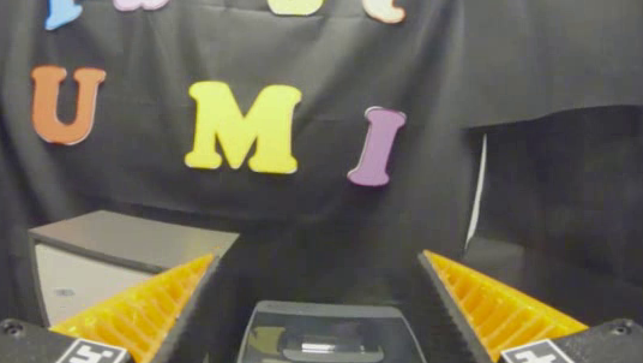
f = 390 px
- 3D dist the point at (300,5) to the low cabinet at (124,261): 100.5 cm
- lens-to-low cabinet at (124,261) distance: 58.6 cm
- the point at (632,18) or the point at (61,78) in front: the point at (632,18)
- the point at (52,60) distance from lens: 104.5 cm
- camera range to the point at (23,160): 106.0 cm
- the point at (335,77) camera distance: 114.8 cm
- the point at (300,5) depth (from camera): 111.9 cm
